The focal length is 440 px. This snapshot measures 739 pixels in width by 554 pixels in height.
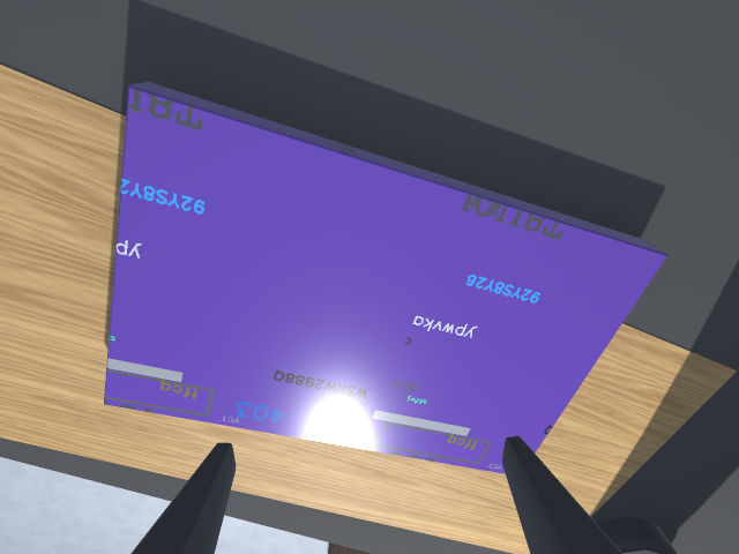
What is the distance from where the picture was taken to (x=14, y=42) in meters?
0.163

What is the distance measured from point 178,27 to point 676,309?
27.8 cm

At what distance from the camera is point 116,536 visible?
1553 millimetres

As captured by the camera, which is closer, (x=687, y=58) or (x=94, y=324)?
(x=687, y=58)

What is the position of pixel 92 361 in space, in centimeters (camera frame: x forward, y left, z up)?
(22.8, 14.5, -4.4)

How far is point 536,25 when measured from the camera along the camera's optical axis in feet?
0.567

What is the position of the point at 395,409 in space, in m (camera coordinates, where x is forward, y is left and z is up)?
(0.231, -0.014, -0.070)

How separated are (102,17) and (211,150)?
62 millimetres

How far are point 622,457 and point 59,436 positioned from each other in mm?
352

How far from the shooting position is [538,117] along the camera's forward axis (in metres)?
0.189

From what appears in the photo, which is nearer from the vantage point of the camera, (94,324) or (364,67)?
(364,67)

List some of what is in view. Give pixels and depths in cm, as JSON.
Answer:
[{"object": "box", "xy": [348, 291], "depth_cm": 19.7}]

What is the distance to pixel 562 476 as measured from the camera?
11.69 inches

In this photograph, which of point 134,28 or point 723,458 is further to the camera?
point 723,458

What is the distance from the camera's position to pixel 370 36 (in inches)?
6.71

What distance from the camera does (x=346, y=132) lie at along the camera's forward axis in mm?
186

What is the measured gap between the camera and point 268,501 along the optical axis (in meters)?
0.288

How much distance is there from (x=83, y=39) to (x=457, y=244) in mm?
166
